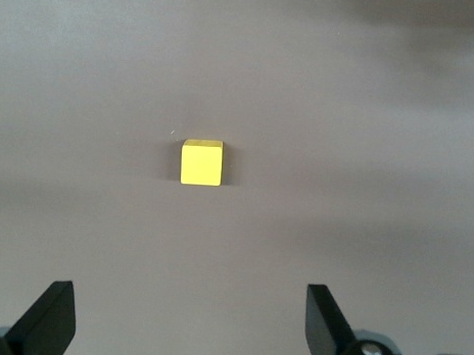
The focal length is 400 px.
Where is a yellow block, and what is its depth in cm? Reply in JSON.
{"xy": [200, 154], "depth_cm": 48.5}
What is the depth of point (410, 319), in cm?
57.5
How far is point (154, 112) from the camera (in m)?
0.528
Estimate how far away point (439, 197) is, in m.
0.537
